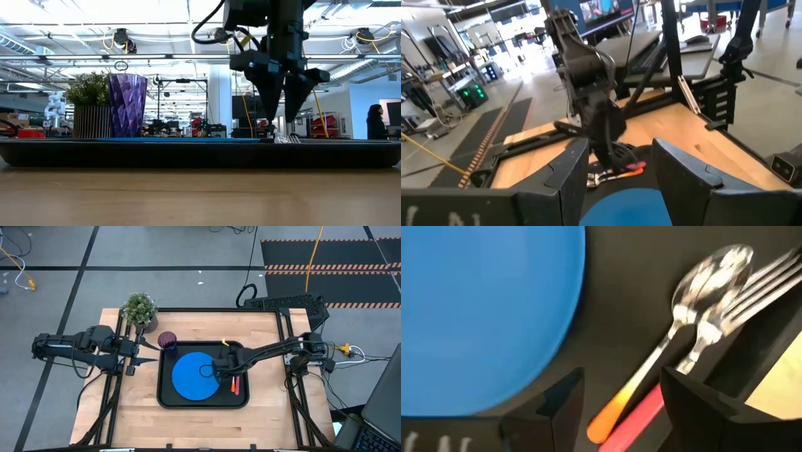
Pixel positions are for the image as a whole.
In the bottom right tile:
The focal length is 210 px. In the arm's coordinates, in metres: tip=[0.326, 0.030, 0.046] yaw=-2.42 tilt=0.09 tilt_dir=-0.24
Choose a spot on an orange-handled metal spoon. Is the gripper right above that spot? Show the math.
Orange-handled metal spoon: pixel (685, 313)
Where the gripper would land: (619, 349)
Error right in the image: about 0.043 m
Error up in the image: about 0.029 m
Image right, in the arm's axes = (cos(yaw), sin(yaw)) = (cos(-2.42), sin(-2.42)) = (-0.751, -0.661)
Image up, in the arm's axes = (-sin(yaw), cos(yaw)) = (0.661, -0.751)
Move = error right * image right + error up * image up = 0.043 * (-0.751, -0.661) + 0.029 * (0.661, -0.751) = (-0.013, -0.050) m
Goal = tip + move = (0.326, 0.030) + (-0.013, -0.050) = (0.313, -0.020) m
Length of the move = sqrt((-0.013)^2 + (-0.050)^2) = 0.052 m
Lined up (within 0.02 m)? 0.052 >= 0.02, so no
